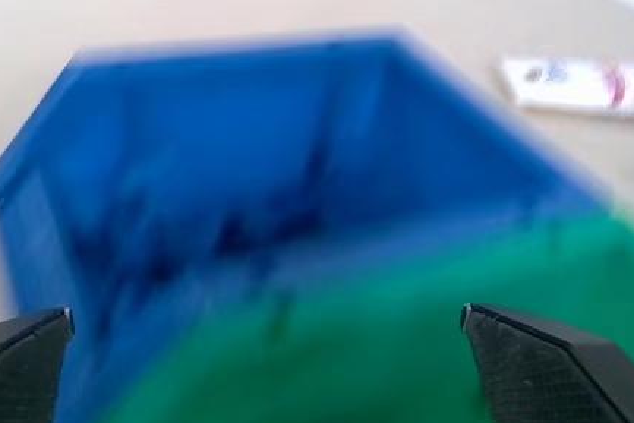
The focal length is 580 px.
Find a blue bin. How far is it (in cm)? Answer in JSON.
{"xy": [141, 144], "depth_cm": 21.1}
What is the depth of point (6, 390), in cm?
7.3
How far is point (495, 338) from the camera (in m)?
0.09
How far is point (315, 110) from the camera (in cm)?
23.7
